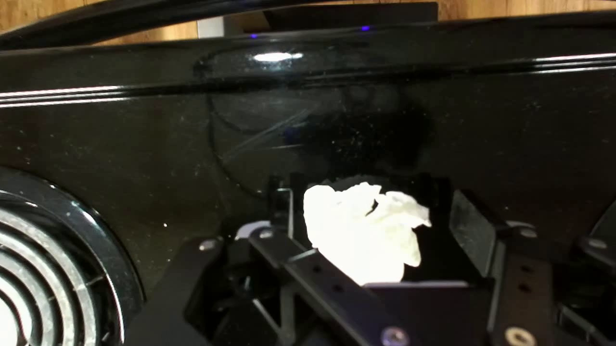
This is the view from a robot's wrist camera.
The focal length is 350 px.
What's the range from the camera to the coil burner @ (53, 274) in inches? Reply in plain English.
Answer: 7.6 in from the camera.
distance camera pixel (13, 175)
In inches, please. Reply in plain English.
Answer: The depth is 7.8 in.
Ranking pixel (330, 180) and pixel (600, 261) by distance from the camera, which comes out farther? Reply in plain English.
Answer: The farther one is pixel (330, 180).
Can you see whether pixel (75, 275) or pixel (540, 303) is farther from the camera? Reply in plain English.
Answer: My answer is pixel (75, 275).
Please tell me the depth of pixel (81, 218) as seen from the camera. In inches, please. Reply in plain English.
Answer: Its depth is about 7.8 in.
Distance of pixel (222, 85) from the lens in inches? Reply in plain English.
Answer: It's roughly 7.5 in from the lens.
